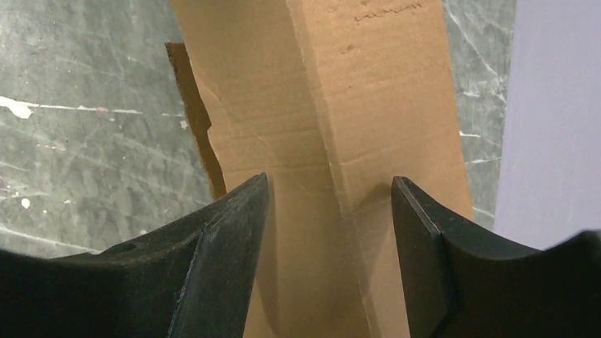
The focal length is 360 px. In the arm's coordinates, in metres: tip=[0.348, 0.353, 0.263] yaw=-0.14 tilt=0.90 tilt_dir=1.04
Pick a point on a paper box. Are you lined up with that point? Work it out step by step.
Paper box: at (314, 34)
Where the gripper would land, going straight down: (330, 184)
Gap right in the image ≈ -0.011 m
Gap up in the image ≈ 0.058 m
Image right, in the arm's axes = (cos(yaw), sin(yaw)) = (cos(-0.14), sin(-0.14)) = (0.990, -0.140)
Image up, in the arm's axes = (-sin(yaw), cos(yaw)) = (0.140, 0.990)
Move = gap right × image right + gap up × image up = -0.011 × (0.990, -0.140) + 0.058 × (0.140, 0.990) = (-0.003, 0.059) m
New position = tip + move = (0.348, 0.353) + (-0.003, 0.059) = (0.345, 0.412) m
Distance to move = √((-0.003)² + 0.059²) = 0.059 m
Lined up (within 0.02 m)? 0.059 ≥ 0.02, so no
